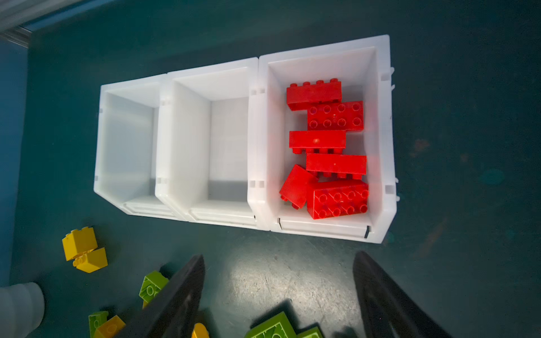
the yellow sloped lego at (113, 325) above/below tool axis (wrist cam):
down 301 mm
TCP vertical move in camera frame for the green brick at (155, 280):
down
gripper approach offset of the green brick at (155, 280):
121 mm
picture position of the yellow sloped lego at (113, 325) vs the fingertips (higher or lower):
lower
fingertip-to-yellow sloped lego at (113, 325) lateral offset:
left 267 mm
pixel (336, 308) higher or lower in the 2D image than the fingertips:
lower
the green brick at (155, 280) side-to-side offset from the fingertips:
left 178 mm
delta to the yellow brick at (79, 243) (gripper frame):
left 345 mm, down 201 mm, forward 182 mm
